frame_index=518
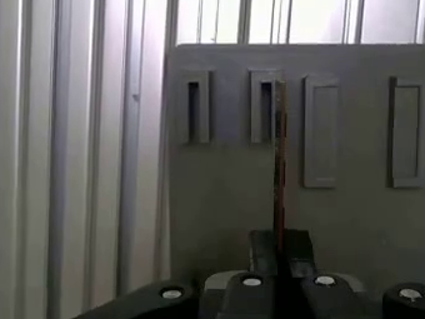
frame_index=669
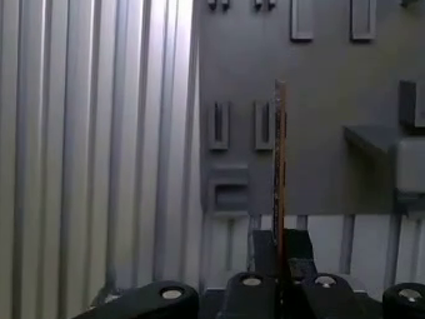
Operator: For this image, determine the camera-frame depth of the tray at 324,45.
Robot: Estimated at 377 millimetres.
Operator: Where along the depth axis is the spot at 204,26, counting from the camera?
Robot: I'd say 379 millimetres.
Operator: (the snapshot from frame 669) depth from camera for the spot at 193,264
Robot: That's 425 millimetres.
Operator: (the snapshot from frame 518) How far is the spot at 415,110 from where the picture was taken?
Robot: The spot at 415,110 sits about 252 millimetres away.
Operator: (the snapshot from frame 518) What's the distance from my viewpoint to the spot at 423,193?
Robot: It's about 266 millimetres away.
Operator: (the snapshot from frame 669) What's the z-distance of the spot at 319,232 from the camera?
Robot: Its depth is about 414 millimetres.
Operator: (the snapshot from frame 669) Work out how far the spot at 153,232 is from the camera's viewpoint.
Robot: Roughly 421 millimetres.
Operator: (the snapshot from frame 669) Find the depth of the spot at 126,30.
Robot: About 391 millimetres.
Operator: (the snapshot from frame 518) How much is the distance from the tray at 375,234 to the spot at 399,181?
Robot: Roughly 33 millimetres.
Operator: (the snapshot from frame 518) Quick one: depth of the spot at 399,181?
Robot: It's 258 millimetres away.
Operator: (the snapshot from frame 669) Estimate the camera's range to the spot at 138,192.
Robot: Looks like 415 millimetres.
